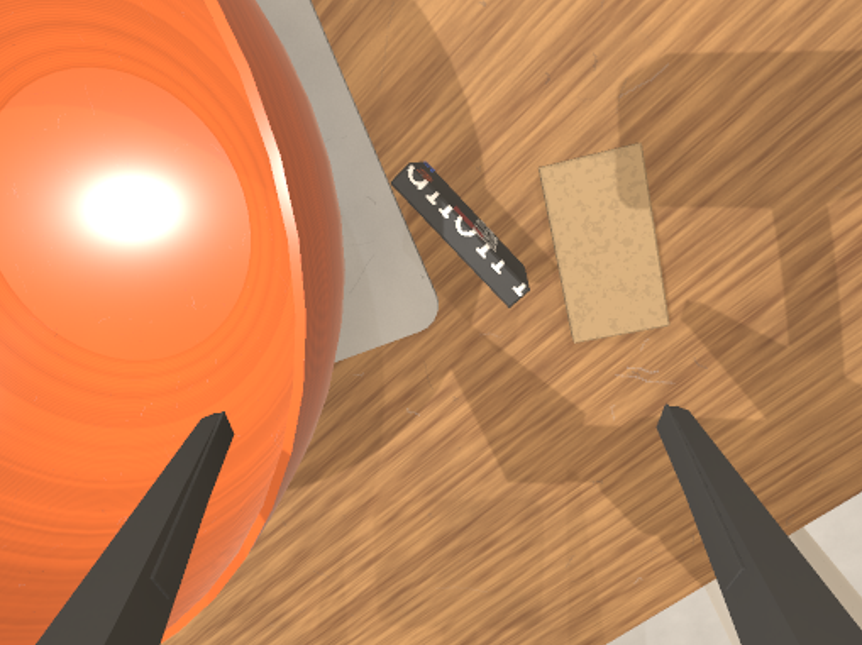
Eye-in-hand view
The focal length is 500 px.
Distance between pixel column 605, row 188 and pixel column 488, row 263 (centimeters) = 5.4 centimeters
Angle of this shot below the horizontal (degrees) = 70°
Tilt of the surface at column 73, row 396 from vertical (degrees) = 57°
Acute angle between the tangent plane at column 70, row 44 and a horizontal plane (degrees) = 33°
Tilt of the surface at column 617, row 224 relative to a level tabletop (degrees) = 0°
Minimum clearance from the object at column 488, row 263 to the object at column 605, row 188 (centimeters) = 1.2 centimeters
